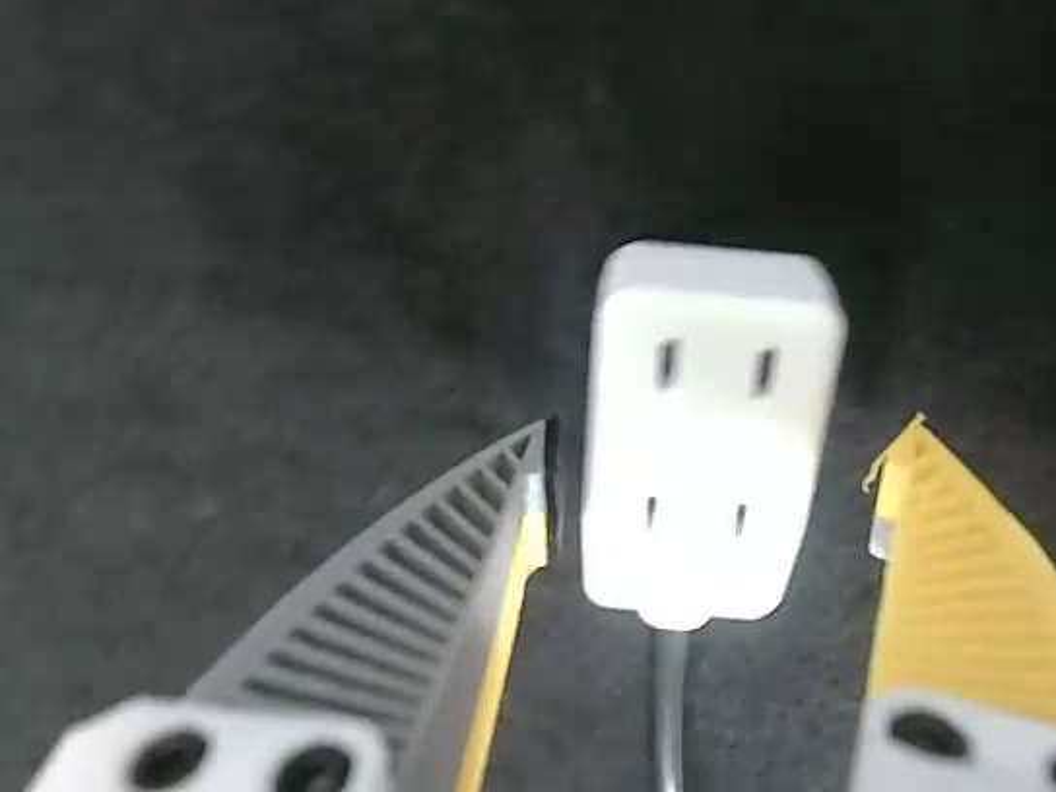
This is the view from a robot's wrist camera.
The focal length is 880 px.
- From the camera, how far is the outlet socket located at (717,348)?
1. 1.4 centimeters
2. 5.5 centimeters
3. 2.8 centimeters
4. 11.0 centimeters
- 4
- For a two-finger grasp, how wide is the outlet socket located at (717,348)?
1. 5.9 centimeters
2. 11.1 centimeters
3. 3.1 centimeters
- 3
